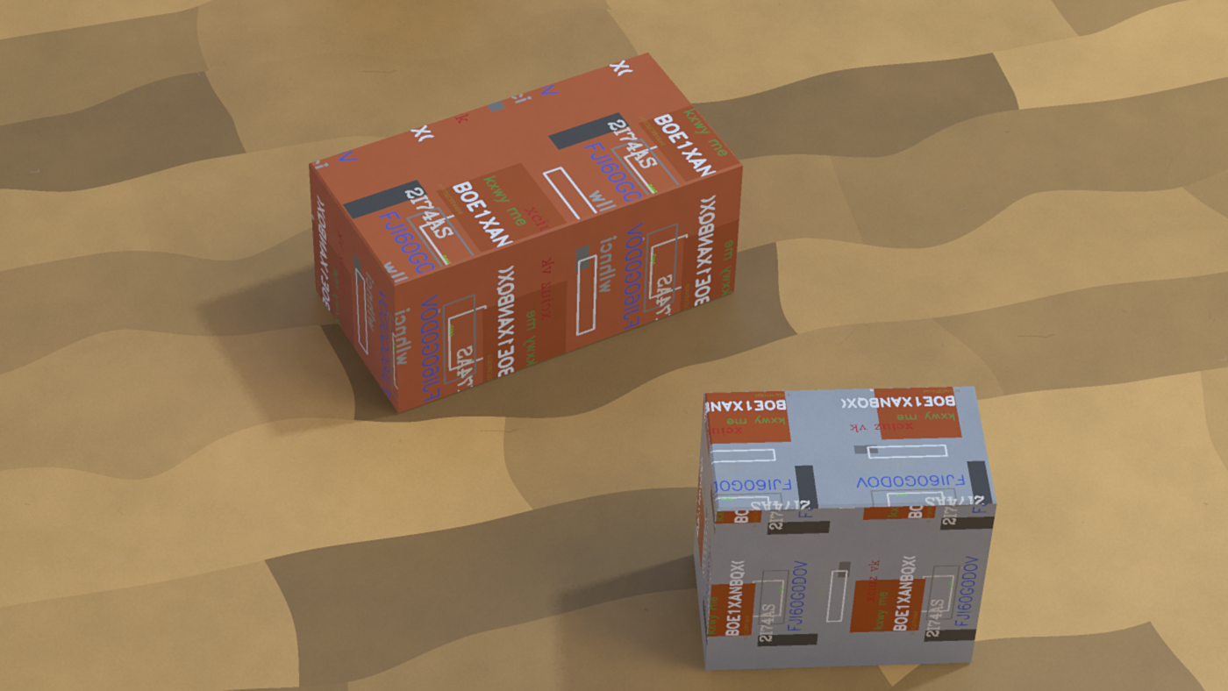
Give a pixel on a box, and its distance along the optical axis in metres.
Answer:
[841, 527], 1.013 metres

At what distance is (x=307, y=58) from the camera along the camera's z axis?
1.28 metres

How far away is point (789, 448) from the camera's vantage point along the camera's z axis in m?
1.02

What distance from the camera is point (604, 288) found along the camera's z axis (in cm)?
115.0

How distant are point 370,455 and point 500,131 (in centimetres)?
12.7

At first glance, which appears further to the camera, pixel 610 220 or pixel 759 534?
pixel 610 220

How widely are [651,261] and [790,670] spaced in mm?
171

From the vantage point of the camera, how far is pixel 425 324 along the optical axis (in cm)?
111.6

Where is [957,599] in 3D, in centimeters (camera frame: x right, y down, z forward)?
(11.1, 8.2, 104.1)

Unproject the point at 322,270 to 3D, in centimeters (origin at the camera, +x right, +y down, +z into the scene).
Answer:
(-10.6, -2.7, 116.7)

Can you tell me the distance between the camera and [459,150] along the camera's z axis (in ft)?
3.75

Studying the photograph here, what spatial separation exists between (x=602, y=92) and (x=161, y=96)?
195mm

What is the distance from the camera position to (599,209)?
1.12 meters

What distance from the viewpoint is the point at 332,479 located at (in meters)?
1.12

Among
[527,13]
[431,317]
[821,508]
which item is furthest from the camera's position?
[527,13]

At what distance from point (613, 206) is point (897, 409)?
0.14m

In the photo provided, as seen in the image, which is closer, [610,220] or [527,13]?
[610,220]

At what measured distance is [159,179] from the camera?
4.019 ft
